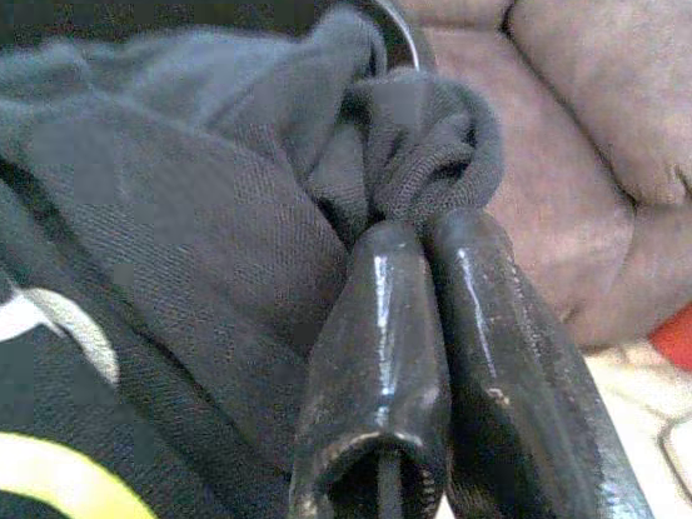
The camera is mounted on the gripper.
how far away is the dark fabric located at (422, 153) from pixel (347, 181)
(Unit: millimetres)

around 17 millimetres

Using depth, how far is pixel (673, 176) from pixel (34, 322) (millimetres)?

around 655 millimetres

What's the camera's distance to the dark fabric located at (422, 153) (millimetres)?

around 108 millimetres

How much distance separates the camera from pixel (347, 181) (millimetres)?

around 108 millimetres

At what distance from the camera does pixel (442, 3) appear (millimetres)?

around 865 millimetres

Depth to pixel (437, 294), please. (Unit: millimetres)

around 72 millimetres

ok so pixel (34, 322) and pixel (673, 176), which one is further away from the camera in this shot

pixel (673, 176)

Relative to the camera, is pixel (617, 56) farther off than pixel (182, 205)?

yes

